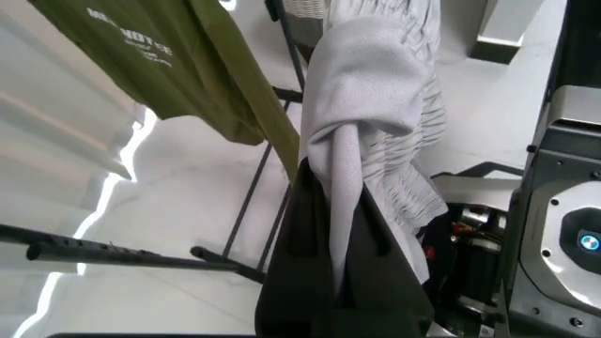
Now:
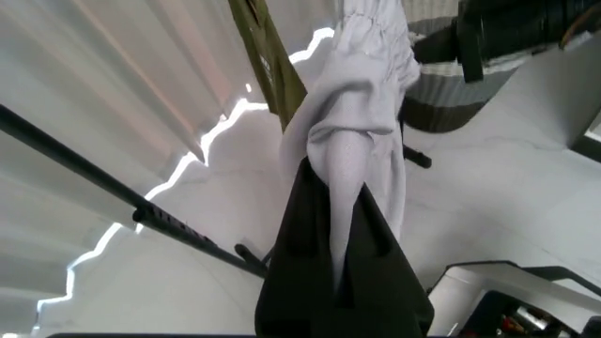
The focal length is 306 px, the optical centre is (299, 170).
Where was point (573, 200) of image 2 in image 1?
[484, 102]
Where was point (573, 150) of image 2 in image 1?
[472, 58]
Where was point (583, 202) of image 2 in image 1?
[492, 101]
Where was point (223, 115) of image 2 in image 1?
[136, 123]
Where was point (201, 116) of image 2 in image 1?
[111, 132]
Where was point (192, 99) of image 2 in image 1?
[91, 115]
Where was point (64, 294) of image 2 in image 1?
out of view
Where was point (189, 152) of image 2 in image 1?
[110, 173]
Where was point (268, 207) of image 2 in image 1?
[212, 201]
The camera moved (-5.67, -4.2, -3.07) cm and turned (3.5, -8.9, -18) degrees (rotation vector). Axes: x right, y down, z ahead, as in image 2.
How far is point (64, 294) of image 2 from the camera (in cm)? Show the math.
Match in image 1: out of view, so can't triangulate
Depth by eye ≈ 125.6 cm
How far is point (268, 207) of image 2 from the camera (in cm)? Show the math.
Match in image 1: (212, 201)
Lens distortion: small
Without the rotation = (212, 201) rotated by (-3.5, 8.9, 18) degrees = (253, 198)
Parallax in x = 253 − 268 = -15 px
Pixels from centre = 253 − 299 = -46 px
Depth = (focal length × move right − pixels from centre × move ahead) ÷ parallax = (306 × (-5.67) − (-46) × (-3.07)) ÷ (-15) = (-1735.02 − 141.22) ÷ (-15) = -1876.24 ÷ (-15) = 125.1 cm
